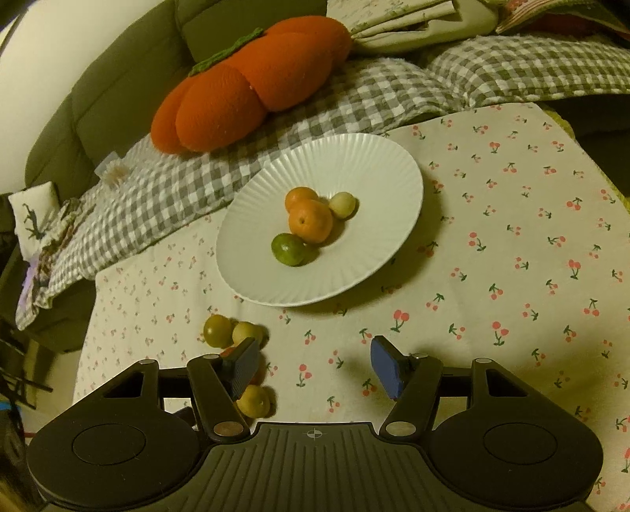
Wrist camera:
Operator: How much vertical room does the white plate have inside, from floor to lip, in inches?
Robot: 1.4 inches
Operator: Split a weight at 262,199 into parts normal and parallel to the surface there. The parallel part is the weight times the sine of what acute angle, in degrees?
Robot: 27°
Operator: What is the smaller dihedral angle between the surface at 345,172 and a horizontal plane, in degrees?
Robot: 29°
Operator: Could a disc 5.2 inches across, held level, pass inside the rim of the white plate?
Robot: Yes
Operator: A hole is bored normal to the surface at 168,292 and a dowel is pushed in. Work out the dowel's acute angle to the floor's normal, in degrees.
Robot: 0°
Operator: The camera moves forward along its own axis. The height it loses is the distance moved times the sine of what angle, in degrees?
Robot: 47°
